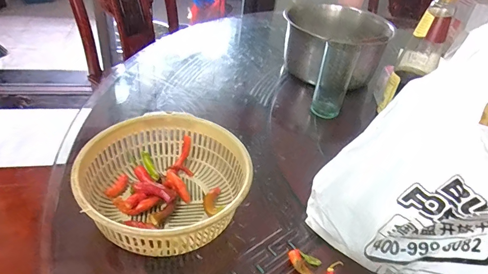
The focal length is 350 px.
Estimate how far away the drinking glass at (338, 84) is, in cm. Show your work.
Edges: (343, 43), (325, 119)
True size ≈ 14.2 cm
Size in pixels = √((343 - 325)² + (119 - 43)²) = 78 px
Depth = focal length × true size / size in pixels = 350 × 14.2 / 78 = 63.7 cm
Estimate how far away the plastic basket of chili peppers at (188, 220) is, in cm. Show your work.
Edges: (70, 181), (252, 181)
True size ≈ 21.9 cm
Size in pixels = 252 - 70 = 182 px
Depth = focal length × true size / size in pixels = 350 × 21.9 / 182 = 42.1 cm
